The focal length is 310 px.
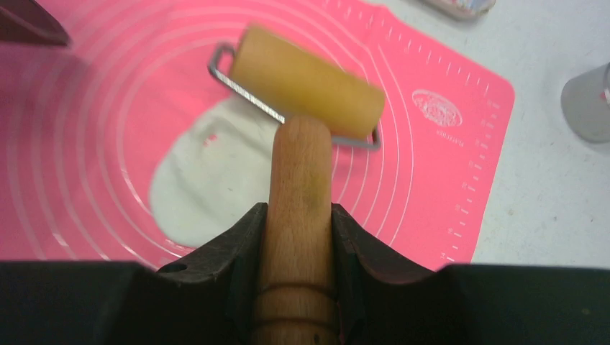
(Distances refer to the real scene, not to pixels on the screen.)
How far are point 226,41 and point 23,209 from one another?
16.5cm

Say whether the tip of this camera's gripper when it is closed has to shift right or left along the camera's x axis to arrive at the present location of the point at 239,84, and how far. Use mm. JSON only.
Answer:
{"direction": "left", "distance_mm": 35}

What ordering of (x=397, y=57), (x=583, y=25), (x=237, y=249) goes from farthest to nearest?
(x=583, y=25) → (x=397, y=57) → (x=237, y=249)

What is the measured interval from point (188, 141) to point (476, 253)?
225 millimetres

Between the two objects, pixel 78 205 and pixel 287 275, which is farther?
pixel 78 205

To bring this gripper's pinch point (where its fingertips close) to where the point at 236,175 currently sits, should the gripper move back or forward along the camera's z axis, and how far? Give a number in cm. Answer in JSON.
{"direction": "forward", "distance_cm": 5.7}

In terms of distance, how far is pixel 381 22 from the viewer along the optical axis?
25.2 cm

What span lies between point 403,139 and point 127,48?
8.13 inches

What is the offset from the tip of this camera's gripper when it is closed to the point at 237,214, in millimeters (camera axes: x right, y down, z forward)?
(-39, 9, 53)

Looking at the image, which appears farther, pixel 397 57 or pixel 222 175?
pixel 397 57

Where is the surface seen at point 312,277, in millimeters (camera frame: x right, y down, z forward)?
(3, 33, 99)

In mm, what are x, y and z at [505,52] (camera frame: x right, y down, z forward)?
(179, -106, 273)

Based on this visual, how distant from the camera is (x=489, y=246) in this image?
0.239 m

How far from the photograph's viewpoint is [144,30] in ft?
0.699

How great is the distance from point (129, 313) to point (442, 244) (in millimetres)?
233

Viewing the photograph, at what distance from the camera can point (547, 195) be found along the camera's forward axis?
0.257 meters

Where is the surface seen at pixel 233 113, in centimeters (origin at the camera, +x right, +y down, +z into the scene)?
(-4.8, -4.0, 21.5)

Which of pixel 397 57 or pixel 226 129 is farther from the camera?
pixel 397 57

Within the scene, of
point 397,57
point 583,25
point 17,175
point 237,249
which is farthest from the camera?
point 583,25

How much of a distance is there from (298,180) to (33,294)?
88mm

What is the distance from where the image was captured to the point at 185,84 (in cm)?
21.3

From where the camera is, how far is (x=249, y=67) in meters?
0.179

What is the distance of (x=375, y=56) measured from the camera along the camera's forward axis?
246mm

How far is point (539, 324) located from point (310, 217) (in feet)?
0.271

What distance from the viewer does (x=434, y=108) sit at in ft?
0.816

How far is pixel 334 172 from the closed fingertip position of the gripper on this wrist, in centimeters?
8.0

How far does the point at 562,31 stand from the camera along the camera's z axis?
0.954 ft
